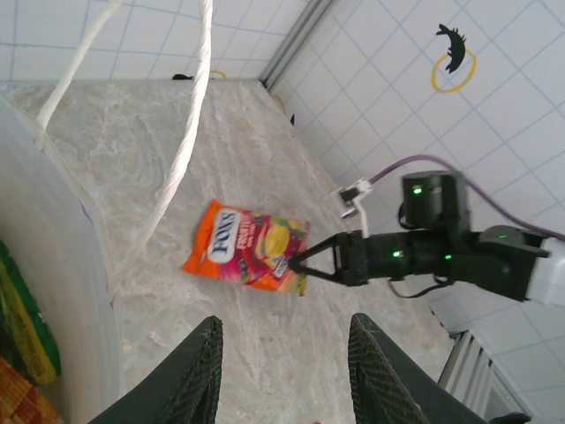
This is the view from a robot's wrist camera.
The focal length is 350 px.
sensor-to-spot at (531, 350) distance = 67.5 cm.
spatial distance the spot at (432, 26) to the spot at (101, 109) = 57.8 cm.
farther from lens, the spot at (478, 409) or the spot at (101, 109) = The spot at (478, 409).
the spot at (448, 162) z-depth = 66.8 cm.
the spot at (427, 74) z-depth = 64.6 cm.
viewer distance to the spot at (432, 26) = 61.8 cm.
camera-to-spot at (448, 272) distance = 40.1 cm.
